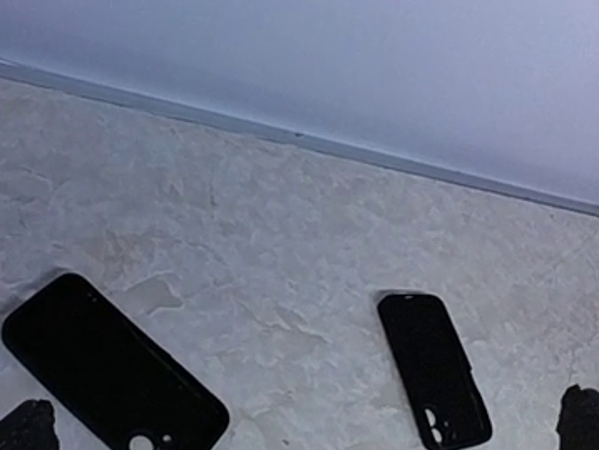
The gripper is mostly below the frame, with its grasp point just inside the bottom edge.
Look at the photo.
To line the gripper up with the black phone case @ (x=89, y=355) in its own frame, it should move 13.7 cm left and 18.9 cm down.
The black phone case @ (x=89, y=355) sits 30.1 cm from the gripper's fingertips.
